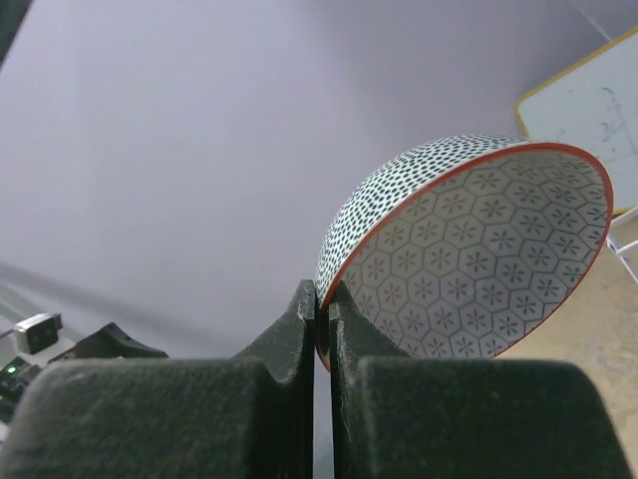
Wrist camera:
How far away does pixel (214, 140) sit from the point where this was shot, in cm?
67.7
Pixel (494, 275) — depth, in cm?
18.2
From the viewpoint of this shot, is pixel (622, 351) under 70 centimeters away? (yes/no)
yes
